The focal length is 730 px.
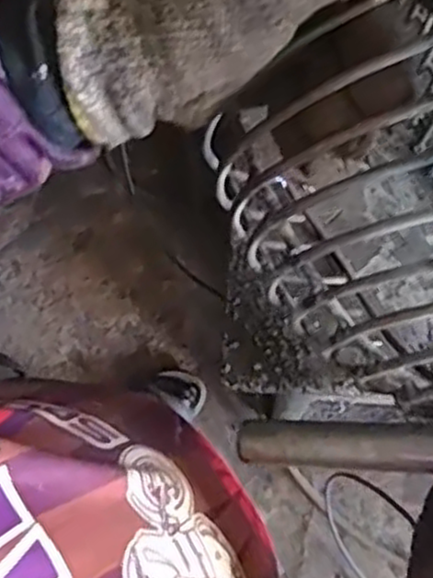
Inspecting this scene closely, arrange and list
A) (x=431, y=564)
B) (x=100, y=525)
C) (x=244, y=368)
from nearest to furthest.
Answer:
(x=100, y=525)
(x=431, y=564)
(x=244, y=368)

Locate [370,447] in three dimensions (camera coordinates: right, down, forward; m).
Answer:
(0.077, 0.076, 0.372)

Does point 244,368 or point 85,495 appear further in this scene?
point 244,368

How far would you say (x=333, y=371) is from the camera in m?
0.446

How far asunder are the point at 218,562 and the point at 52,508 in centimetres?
8.6

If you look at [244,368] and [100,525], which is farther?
[244,368]

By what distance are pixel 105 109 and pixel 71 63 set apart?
0.025 meters

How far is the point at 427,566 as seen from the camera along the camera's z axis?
34.2 cm

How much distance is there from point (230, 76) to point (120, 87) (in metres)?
0.041

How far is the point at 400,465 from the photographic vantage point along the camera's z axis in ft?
1.191

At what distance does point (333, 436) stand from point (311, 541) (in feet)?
3.084

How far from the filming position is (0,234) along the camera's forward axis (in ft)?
4.727

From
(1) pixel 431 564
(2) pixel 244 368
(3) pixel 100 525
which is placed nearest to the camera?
(3) pixel 100 525

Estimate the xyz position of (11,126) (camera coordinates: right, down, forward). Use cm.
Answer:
(-7.8, -6.2, 28.0)

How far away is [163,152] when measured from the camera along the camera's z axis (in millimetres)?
1450

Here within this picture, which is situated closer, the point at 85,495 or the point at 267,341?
the point at 85,495

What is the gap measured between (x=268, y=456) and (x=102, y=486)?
10.7cm

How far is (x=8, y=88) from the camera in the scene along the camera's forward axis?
0.271m

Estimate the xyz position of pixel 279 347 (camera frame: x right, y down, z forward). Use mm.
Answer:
(38, 33, 444)

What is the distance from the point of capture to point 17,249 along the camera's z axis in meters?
1.440

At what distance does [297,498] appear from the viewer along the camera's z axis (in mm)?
1287

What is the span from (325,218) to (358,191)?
0.030m

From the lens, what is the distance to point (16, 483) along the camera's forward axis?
29.0cm
